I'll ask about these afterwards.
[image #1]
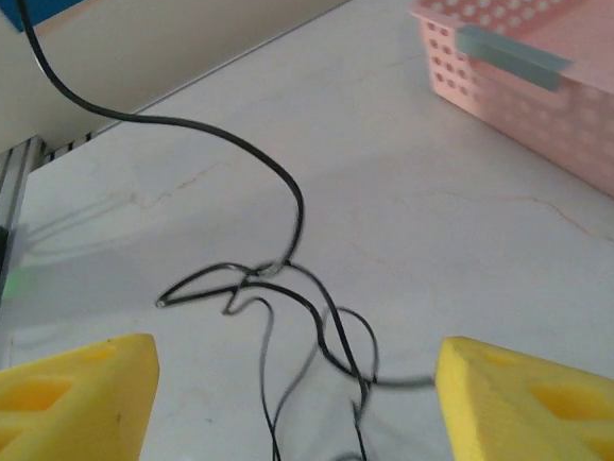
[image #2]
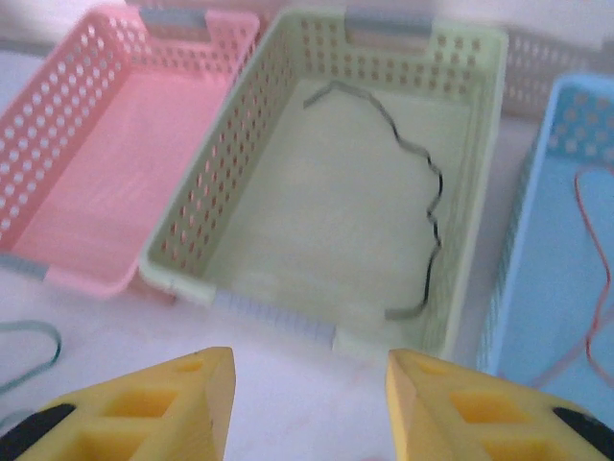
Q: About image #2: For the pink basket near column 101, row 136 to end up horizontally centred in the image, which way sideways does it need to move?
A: right
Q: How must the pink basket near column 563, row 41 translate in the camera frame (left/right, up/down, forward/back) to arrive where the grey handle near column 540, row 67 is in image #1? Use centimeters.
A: left: 9.7 centimetres; down: 6.5 centimetres; back: 12.9 centimetres
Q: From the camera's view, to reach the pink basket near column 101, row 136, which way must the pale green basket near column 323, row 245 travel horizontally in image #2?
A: left
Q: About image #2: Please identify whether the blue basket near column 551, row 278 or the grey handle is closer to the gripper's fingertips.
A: the blue basket
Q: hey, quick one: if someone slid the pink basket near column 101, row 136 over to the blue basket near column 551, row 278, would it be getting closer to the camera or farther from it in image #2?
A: closer
